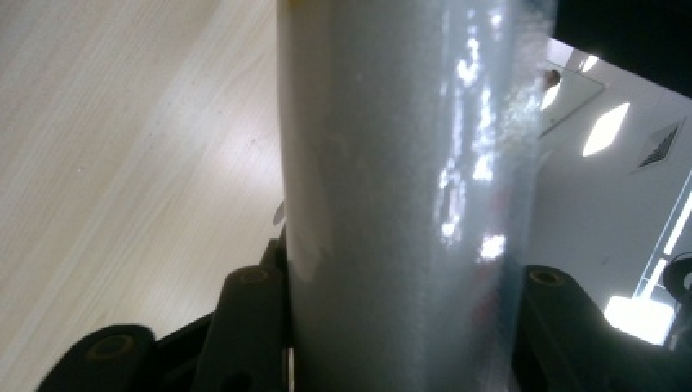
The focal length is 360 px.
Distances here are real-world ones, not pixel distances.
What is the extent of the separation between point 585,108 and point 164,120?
3076 mm

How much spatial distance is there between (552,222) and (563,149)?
574 mm

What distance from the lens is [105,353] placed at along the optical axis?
2.42 inches

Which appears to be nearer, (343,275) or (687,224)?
(343,275)

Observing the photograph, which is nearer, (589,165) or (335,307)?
(335,307)

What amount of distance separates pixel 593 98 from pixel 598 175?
61.1cm

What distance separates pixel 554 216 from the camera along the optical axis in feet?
8.386

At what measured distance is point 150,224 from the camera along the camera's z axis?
271mm

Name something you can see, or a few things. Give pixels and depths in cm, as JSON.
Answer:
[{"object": "bag", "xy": [400, 188], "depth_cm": 5.9}]

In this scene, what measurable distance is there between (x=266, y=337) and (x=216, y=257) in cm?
38.0

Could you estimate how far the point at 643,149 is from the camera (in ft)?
6.831

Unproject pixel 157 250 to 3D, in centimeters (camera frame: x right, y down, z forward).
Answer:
(-15.8, 4.6, 29.8)

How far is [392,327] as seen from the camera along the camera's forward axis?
6.4 centimetres

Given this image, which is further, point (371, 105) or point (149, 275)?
point (149, 275)

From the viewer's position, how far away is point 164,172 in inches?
10.11

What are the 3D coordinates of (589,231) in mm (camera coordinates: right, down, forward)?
(1560, 225, 2247)

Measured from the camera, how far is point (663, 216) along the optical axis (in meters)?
1.881

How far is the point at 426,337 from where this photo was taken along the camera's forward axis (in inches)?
2.53
